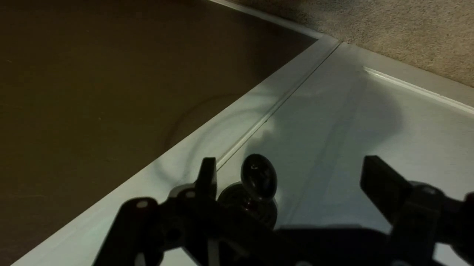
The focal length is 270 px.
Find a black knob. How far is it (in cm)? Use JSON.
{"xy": [257, 171], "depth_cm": 26.4}
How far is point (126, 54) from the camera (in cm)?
58.4
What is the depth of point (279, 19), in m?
1.07
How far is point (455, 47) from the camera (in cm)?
85.7
